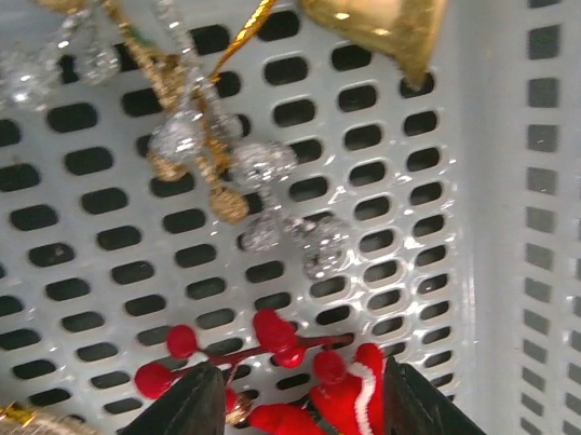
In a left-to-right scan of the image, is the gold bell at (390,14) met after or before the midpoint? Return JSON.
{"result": "after"}
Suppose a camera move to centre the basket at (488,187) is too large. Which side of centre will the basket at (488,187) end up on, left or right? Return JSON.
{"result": "left"}
